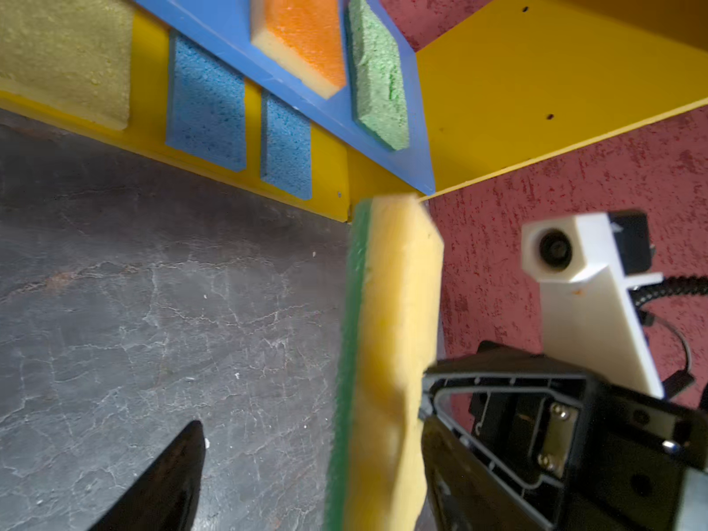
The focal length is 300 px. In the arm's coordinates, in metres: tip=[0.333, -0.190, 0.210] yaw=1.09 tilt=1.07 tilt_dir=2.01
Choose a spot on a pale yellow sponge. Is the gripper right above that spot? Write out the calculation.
Pale yellow sponge: at (61, 43)
Where the gripper would land: (115, 393)
Offset right in the picture ≈ -0.080 m
Offset up in the picture ≈ 0.221 m
Picture right, in the arm's axes = (cos(yaw), sin(yaw)) = (cos(1.09), sin(1.09)) = (0.462, 0.887)
Picture up, in the arm's axes = (-sin(yaw), cos(yaw)) = (-0.887, 0.462)
Move = offset right * picture right + offset up * picture up = -0.080 * (0.462, 0.887) + 0.221 * (-0.887, 0.462) = (-0.233, 0.031) m
New position = tip + move = (0.333, -0.190) + (-0.233, 0.031) = (0.100, -0.159) m
Distance to move = sqrt((-0.233)^2 + 0.031^2) = 0.235 m
Lined up (within 0.02 m)? 0.235 >= 0.02, so no
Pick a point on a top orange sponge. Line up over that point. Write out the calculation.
Top orange sponge: at (294, 26)
Where the gripper would land: (115, 393)
Offset right in the picture ≈ 0.014 m
Offset up in the picture ≈ 0.205 m
Picture right, in the arm's axes = (cos(yaw), sin(yaw)) = (cos(1.09), sin(1.09)) = (0.462, 0.887)
Picture up, in the arm's axes = (-sin(yaw), cos(yaw)) = (-0.887, 0.462)
Move = offset right * picture right + offset up * picture up = 0.014 * (0.462, 0.887) + 0.205 * (-0.887, 0.462) = (-0.175, 0.107) m
New position = tip + move = (0.333, -0.190) + (-0.175, 0.107) = (0.158, -0.083) m
Distance to move = sqrt((-0.175)^2 + 0.107^2) = 0.205 m
Lined up before moving (within 0.02 m)? 0.205 >= 0.02, so no
